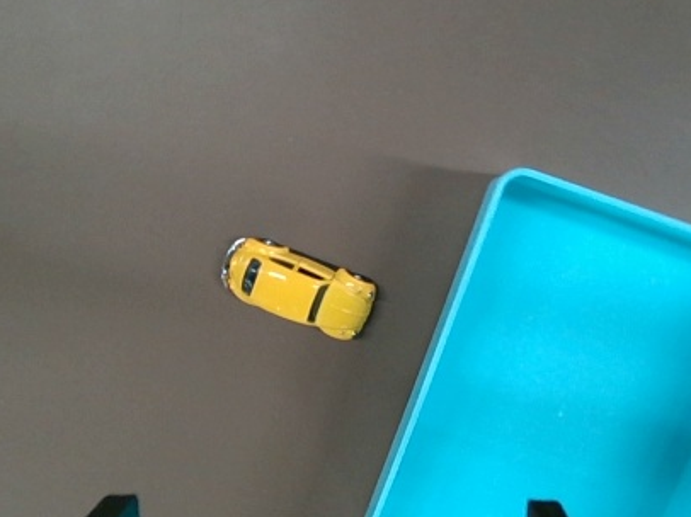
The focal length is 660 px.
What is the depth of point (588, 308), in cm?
48.0
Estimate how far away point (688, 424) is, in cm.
49.3
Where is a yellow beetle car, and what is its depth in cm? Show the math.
Pixel: (269, 276)
Endpoints: (226, 258), (368, 314)
Size in pixels = sqrt((368 - 226)^2 + (314 - 258)^2) = 153 px
Actual size ≈ 11.0 cm
Distance from the camera = focal length * actual size / size in pixels = 660 * 11.0 / 153 = 47.5 cm
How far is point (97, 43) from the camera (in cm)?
45.6
